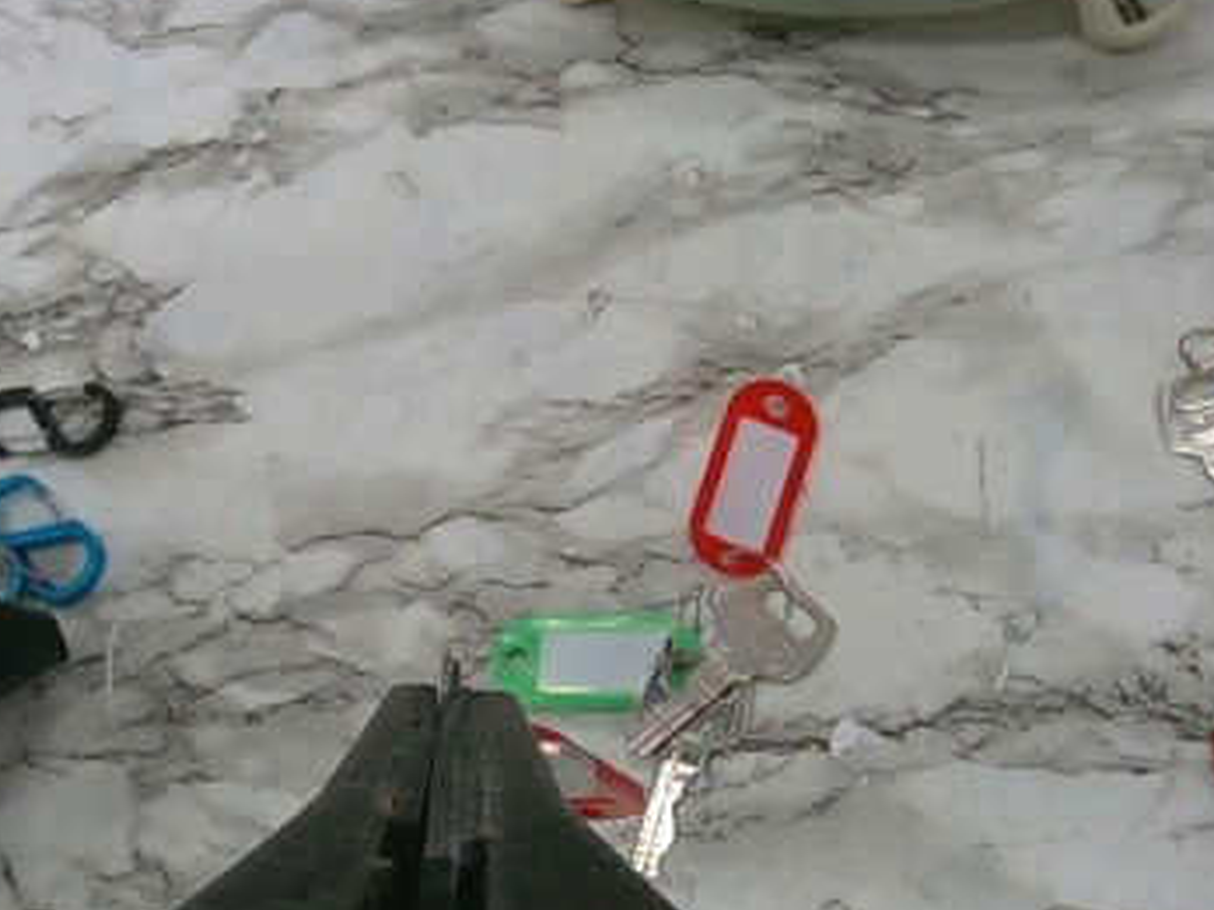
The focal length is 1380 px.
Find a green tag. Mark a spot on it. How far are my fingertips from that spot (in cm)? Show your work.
Where the fingertips would meet: at (447, 712), depth ≈ 14.9 cm
Green tag: at (568, 659), depth ≈ 31.7 cm
Ahead = object depth − fingertip depth = 31.7 − 14.9 = 16.8 cm
Right of the fingertips ≈ 2.0 cm
Down from the fingertips ≈ 0.9 cm
Total distance = √(ahead² + right² + down²) = √(16.8² + 2.0² + 0.9²) = 16.9 cm
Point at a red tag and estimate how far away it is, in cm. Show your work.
Pixel: (764, 449)
Opposite edges: (723, 573), (786, 384)
Size in the image = √((786 − 723)² + (573 − 384)²) = 199 px
Real size ≈ 4.9 cm
Depth = focal length × real size / size in the image = 1380 × 4.9 / 199 = 34.0 cm
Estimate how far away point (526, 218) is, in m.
0.380
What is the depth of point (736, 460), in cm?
32.0
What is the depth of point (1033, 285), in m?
0.319
